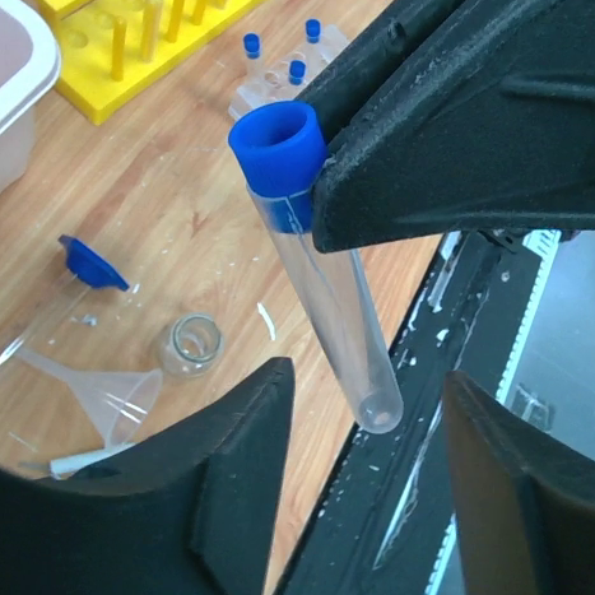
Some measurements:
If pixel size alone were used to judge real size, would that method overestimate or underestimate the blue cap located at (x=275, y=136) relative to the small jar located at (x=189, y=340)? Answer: overestimate
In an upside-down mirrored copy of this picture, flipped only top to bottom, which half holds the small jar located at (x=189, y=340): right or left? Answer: left
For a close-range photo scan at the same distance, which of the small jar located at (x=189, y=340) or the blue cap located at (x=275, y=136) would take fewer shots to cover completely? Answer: the blue cap
